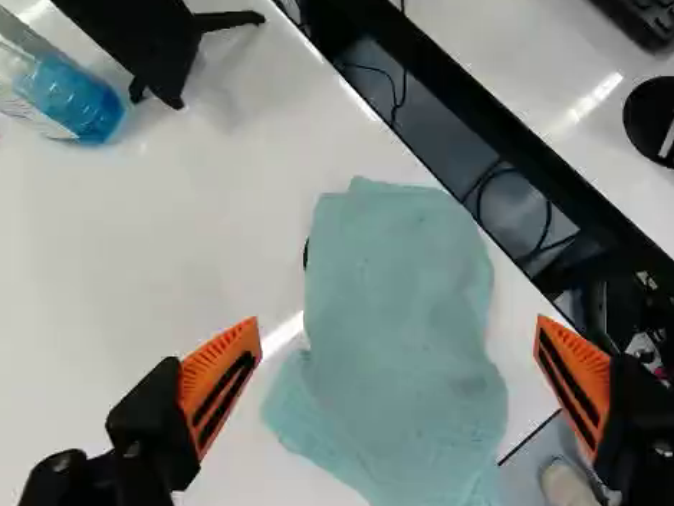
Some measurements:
**Question:** In this picture, how far from the camera is point x=595, y=342? Give it in cm.
**Answer:** 82

**Question:** Point x=142, y=217 is less than 64 centimetres from camera, true? Answer yes or no.
**Answer:** Yes.

**Question:** What distance is point x=270, y=407 from the camera at? Give it in cm.
**Answer:** 26

**Question:** If I'm looking through this camera, how far away is point x=444, y=207? Give it in cm.
**Answer:** 26

**Question:** Distance from point x=142, y=217 to point x=245, y=122? Give it in cm.
**Answer:** 13

**Question:** When you look at this photo, can you tell me which of the two, point x=384, y=84 or point x=245, y=122, is positioned farther away from the camera that took it?
**Answer:** point x=384, y=84

